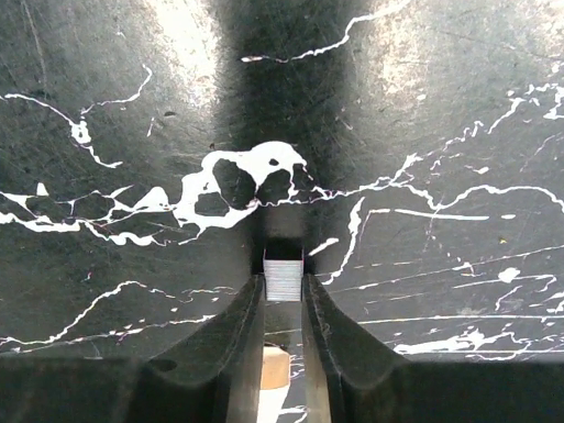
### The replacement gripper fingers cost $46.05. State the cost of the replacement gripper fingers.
$46.05

### What depth does the camera see the point located at (285, 276) at?
From the lens, the point located at (285, 276) is about 14.2 cm away.

### How far would I have to move to get from the point located at (285, 276) to the point at (464, 209) in a straight line?
The real-world distance between the point located at (285, 276) and the point at (464, 209) is approximately 5.9 cm.

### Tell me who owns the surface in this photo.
I can't tell who owns it from the photo.

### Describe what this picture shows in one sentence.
A gripper's two dark fingers are positioned around a small silvery block with fine ridges, over a black surface with white marble-like veins.

### Estimate the distance from the camera to the point at (362, 164).
Measured from the camera, the point at (362, 164) is 12.0 cm away.

